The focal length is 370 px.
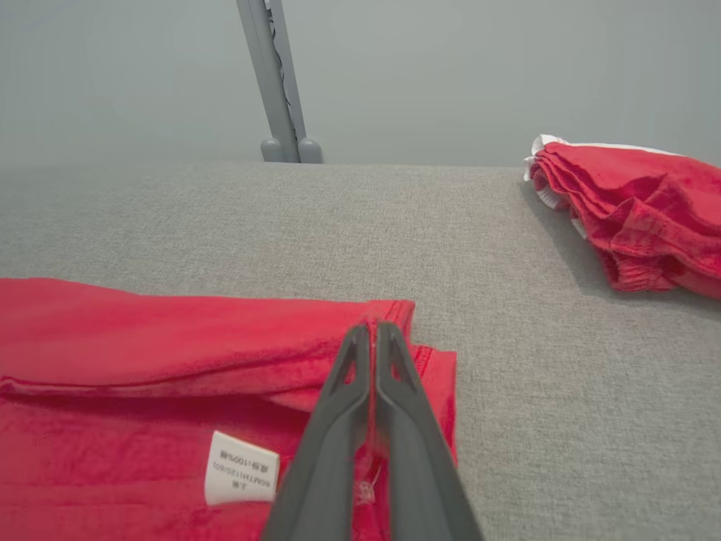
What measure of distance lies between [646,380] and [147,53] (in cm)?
77.5

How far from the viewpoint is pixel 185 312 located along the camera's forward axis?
174mm

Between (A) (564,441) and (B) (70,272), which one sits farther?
(B) (70,272)

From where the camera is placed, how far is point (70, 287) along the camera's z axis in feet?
0.67

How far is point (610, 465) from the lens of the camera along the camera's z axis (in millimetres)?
140

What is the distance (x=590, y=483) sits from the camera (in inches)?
5.33

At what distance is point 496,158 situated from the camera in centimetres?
63.4

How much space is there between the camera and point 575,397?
161 millimetres

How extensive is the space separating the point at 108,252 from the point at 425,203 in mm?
227

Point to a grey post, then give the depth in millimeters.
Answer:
[276, 83], 632 millimeters

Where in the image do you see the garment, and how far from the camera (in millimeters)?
(110, 330), 170 millimeters

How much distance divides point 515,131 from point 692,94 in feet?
0.77

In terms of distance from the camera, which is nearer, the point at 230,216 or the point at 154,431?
the point at 154,431

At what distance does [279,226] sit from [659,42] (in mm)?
561

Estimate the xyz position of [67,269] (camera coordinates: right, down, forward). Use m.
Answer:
(-0.192, -0.001, 0.243)

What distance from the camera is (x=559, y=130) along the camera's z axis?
0.58 metres

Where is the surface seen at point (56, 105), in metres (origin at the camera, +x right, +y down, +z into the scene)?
(-0.571, -0.310, 0.709)

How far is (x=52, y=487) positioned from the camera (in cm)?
13.6

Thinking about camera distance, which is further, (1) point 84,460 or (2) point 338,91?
(2) point 338,91
